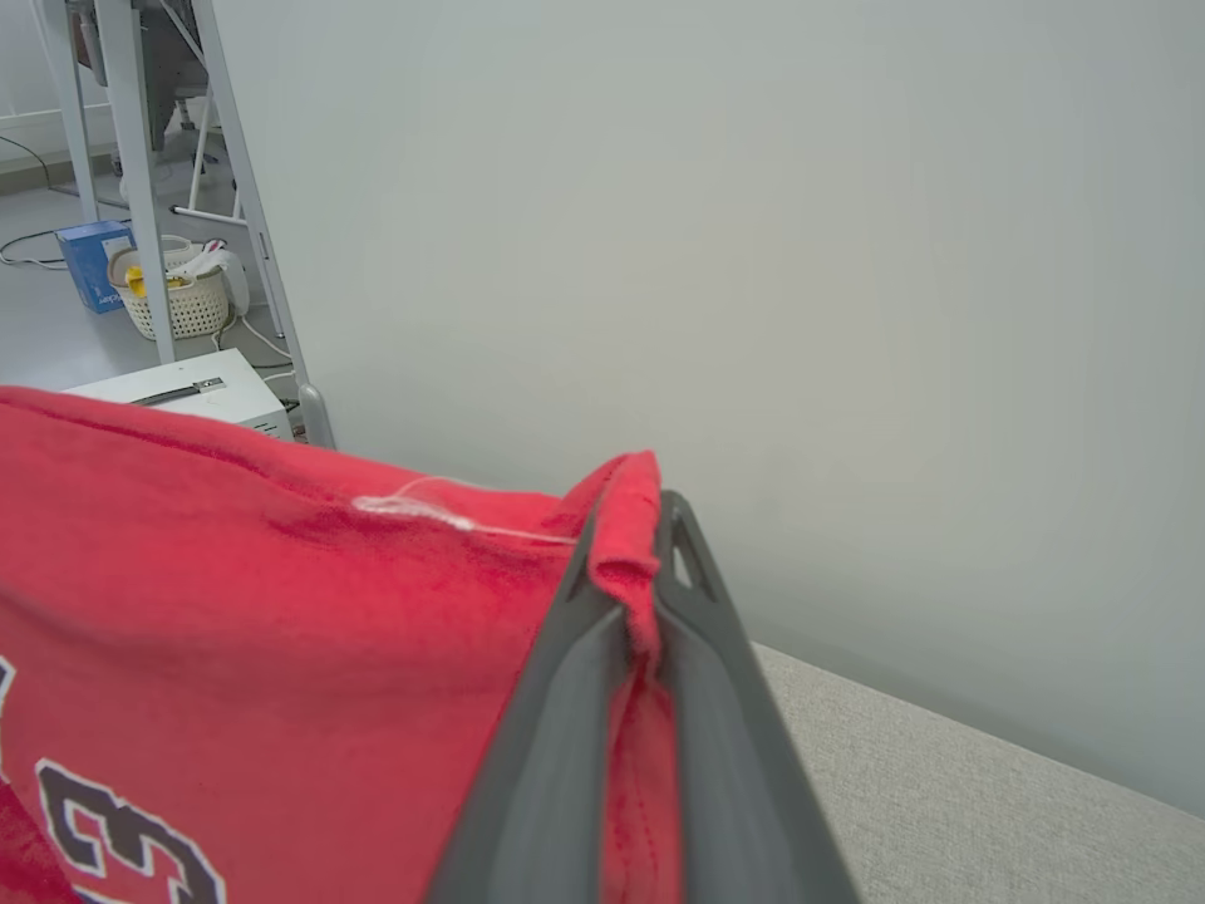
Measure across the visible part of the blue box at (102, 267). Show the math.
Actual size ≈ 19.4 cm
Edge pixels: (90, 223), (114, 309)
Apparent size = √((114 − 90)² + (309 − 223)²) = 89 px
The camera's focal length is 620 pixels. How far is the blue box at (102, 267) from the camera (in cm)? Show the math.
Distance from the camera = focal length × actual size ÷ apparent size = 620 × 19.4 ÷ 89 = 135.1 cm
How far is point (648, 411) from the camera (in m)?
0.541
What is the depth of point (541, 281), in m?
0.532
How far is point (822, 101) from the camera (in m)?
0.364
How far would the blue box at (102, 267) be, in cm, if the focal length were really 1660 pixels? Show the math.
Distance from the camera = focal length × actual size ÷ apparent size = 1660 × 19.4 ÷ 89 = 361.8 cm
